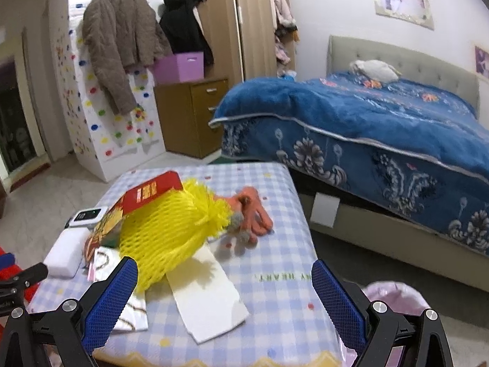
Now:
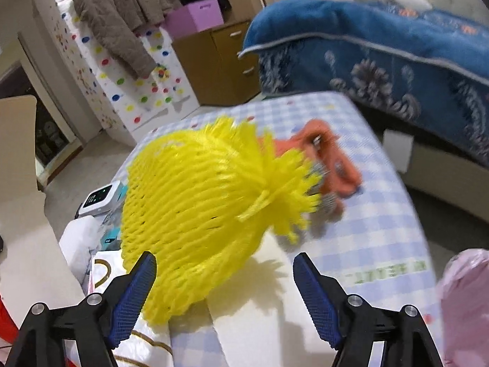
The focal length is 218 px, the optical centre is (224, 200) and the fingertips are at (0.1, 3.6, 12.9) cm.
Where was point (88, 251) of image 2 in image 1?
[81, 253]
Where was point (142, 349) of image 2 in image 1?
[127, 312]
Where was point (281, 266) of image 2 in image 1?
[213, 264]
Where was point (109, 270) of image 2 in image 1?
[108, 260]
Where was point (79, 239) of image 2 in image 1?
[76, 243]
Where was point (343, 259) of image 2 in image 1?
[253, 267]
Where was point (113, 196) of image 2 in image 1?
[103, 217]
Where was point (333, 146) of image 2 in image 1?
[255, 204]
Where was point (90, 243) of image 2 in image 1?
[83, 248]
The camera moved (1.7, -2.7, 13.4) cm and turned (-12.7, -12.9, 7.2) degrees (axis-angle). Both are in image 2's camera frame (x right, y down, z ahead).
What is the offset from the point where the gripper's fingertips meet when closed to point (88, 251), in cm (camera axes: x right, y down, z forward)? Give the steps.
In image 1: (81, 253)
Lens distortion: too large to triangulate
Estimated depth ≈ 24.6 cm
Right of the camera ≈ -18.5 cm
Down from the camera ≈ 6.9 cm
From the fingertips = (right, down, depth) - fingertips = (-18.5, 6.9, 24.6) - (0.1, 3.6, 12.9) = (-18.6, 3.3, 11.7) cm
If I closed now, would that point be between the fingertips? no
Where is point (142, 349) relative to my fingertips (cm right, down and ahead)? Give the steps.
In image 1: (127, 312)
Lens distortion: too large to triangulate
Estimated depth ≈ 13.7 cm
Right of the camera ≈ -6.7 cm
Down from the camera ≈ 12.2 cm
From the fingertips = (right, down, depth) - fingertips = (-6.7, 12.2, 13.7) - (0.1, 3.6, 12.9) = (-6.8, 8.6, 0.8) cm
If I closed now, would that point be between the fingertips? no
